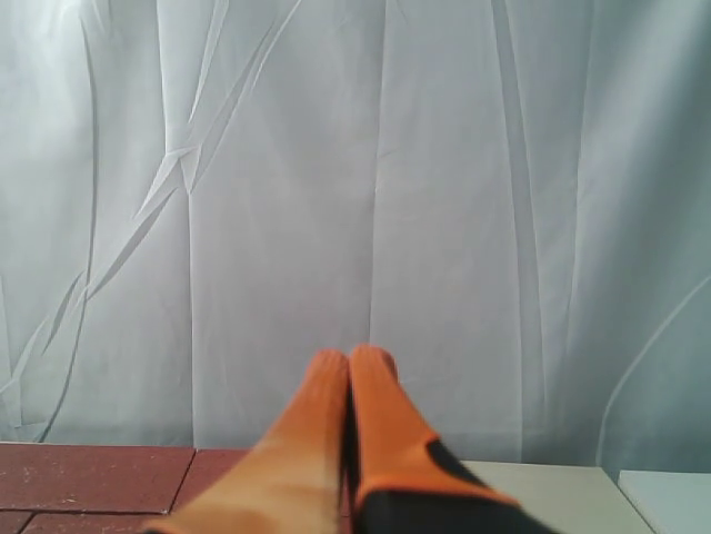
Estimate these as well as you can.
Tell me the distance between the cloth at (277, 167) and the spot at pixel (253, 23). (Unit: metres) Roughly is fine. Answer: 0.18 m
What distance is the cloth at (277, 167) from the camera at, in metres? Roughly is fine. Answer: 0.72 m
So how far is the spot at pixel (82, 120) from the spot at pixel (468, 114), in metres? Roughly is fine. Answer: 0.49 m
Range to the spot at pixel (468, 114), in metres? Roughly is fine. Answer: 0.71 m
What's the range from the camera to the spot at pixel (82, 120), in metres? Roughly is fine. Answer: 0.70 m
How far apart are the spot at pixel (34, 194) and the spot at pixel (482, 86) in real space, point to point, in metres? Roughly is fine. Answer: 0.60 m
